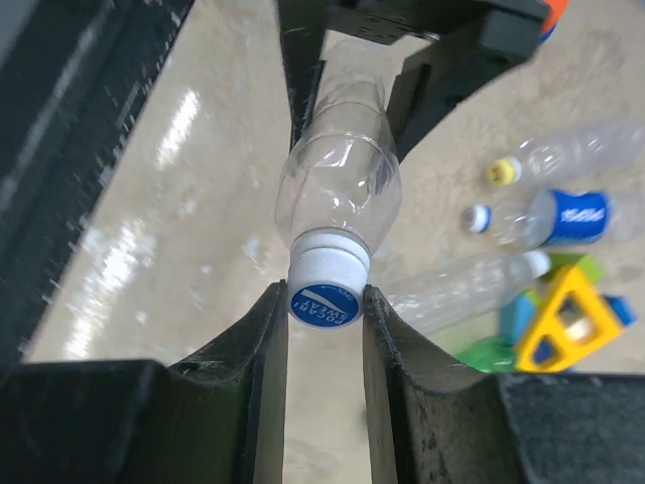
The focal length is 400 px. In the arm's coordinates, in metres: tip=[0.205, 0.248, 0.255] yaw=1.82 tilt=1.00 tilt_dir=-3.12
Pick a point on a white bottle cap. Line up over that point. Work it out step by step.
White bottle cap: pixel (330, 262)
Spot straight below the gripper: (242, 287)
Error right in the picture ≈ -0.003 m
Error up in the picture ≈ 0.012 m
Picture right, in the arm's axes = (cos(yaw), sin(yaw)) = (cos(1.82), sin(1.82)) = (-0.247, 0.969)
Picture up, in the arm's axes = (-sin(yaw), cos(yaw)) = (-0.969, -0.247)
Move = error right · picture right + error up · picture up = -0.003 · (-0.247, 0.969) + 0.012 · (-0.969, -0.247) = (-0.011, -0.006) m
Target = tip + move = (0.205, 0.248) + (-0.011, -0.006) = (0.194, 0.242) m
Distance to move = √((-0.011)² + (-0.006)²) = 0.013 m
Lined up to begin with (within 0.02 m)? 0.013 < 0.02, so yes
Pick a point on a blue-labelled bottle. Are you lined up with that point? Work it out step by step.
Blue-labelled bottle: pixel (339, 196)
Spot straight below the gripper: (242, 287)
Error right in the picture ≈ 0.006 m
Error up in the picture ≈ 0.039 m
Picture right, in the arm's axes = (cos(yaw), sin(yaw)) = (cos(1.82), sin(1.82)) = (-0.247, 0.969)
Picture up, in the arm's axes = (-sin(yaw), cos(yaw)) = (-0.969, -0.247)
Move = error right · picture right + error up · picture up = 0.006 · (-0.247, 0.969) + 0.039 · (-0.969, -0.247) = (-0.039, -0.004) m
Target = tip + move = (0.205, 0.248) + (-0.039, -0.004) = (0.166, 0.244) m
Distance to move = √((-0.039)² + (-0.004)²) = 0.039 m
Lined up (within 0.02 m)? 0.039 ≥ 0.02, so no
